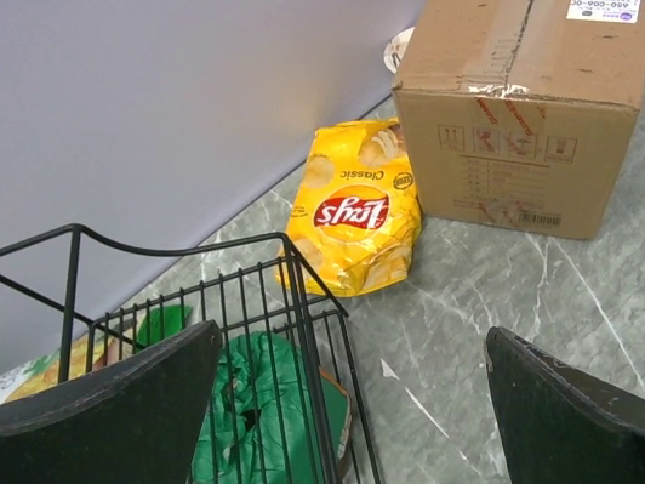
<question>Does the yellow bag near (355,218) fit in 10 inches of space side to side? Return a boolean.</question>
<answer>True</answer>
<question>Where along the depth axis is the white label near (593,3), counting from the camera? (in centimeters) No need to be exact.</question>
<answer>I'd say 37 centimeters.</answer>
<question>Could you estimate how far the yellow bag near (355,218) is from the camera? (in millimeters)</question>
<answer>About 527 millimeters.</answer>
